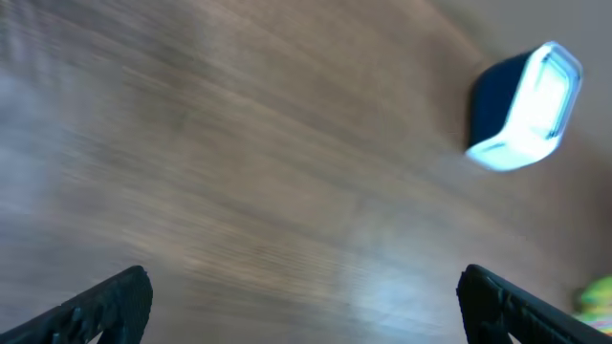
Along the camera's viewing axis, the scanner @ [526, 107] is 333 millimetres out.
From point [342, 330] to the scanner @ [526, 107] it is 300 millimetres.
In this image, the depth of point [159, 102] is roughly 219 millimetres.
